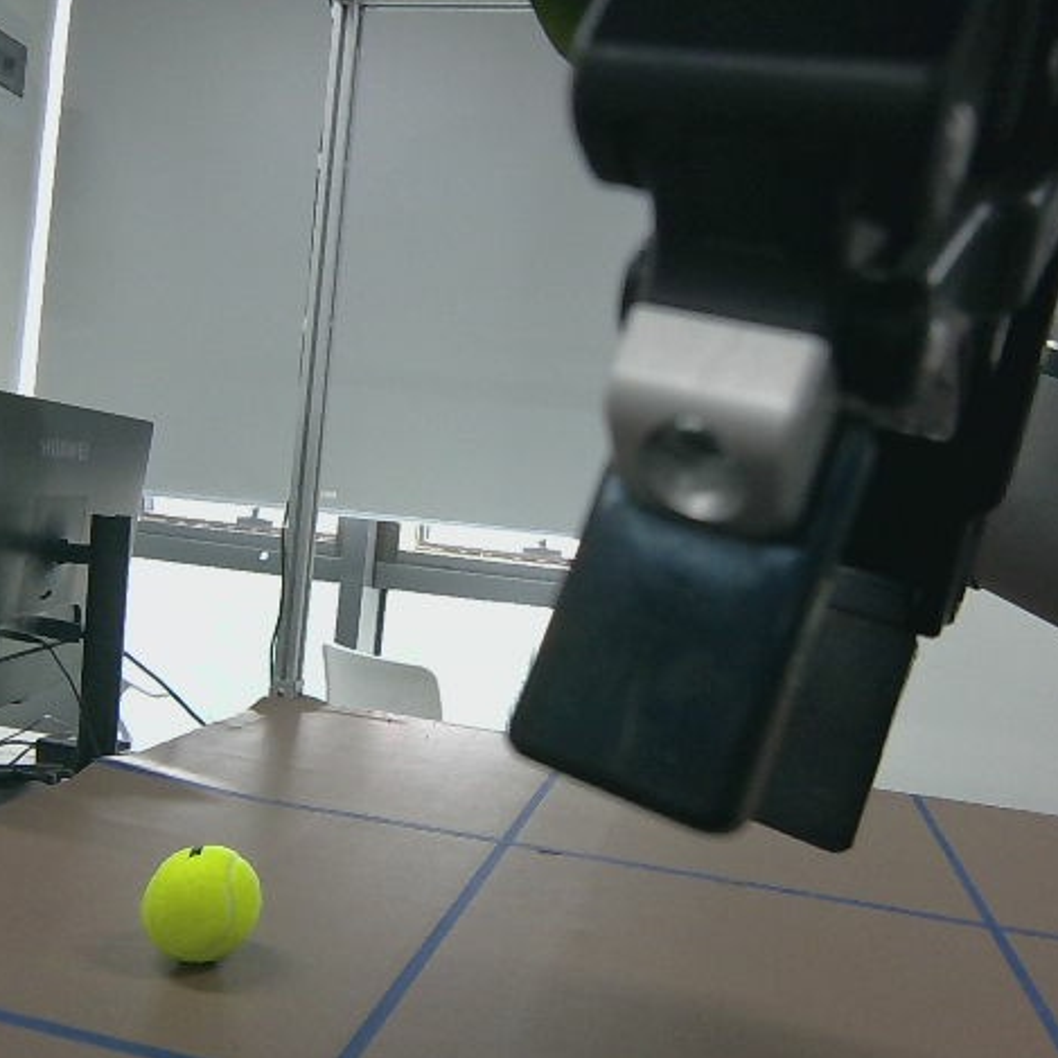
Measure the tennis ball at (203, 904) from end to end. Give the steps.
Real size ≈ 6.6 cm
Edge pixels: (162, 864), (241, 942)
Apparent size = √((241 - 162)² + (942 - 864)²) = 111 px
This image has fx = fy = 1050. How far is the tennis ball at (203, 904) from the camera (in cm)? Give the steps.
Distance = focal length × real size / apparent size = 1050 × 6.6 / 111 = 62.4 cm
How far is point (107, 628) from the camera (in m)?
1.10
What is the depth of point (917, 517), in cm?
18.5
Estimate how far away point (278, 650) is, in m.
1.34
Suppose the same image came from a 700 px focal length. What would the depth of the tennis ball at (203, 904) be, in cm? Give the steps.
Distance = focal length × real size / apparent size = 700 × 6.6 / 111 = 41.6 cm
